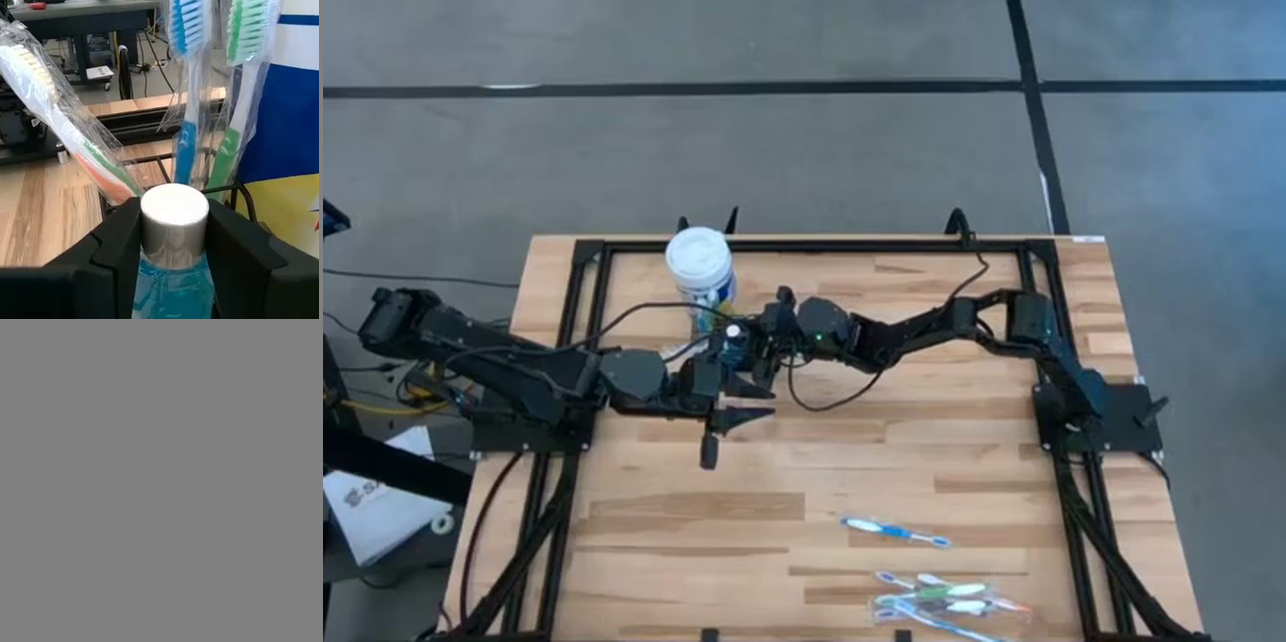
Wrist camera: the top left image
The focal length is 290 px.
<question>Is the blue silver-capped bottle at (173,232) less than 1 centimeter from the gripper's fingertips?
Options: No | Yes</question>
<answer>No</answer>
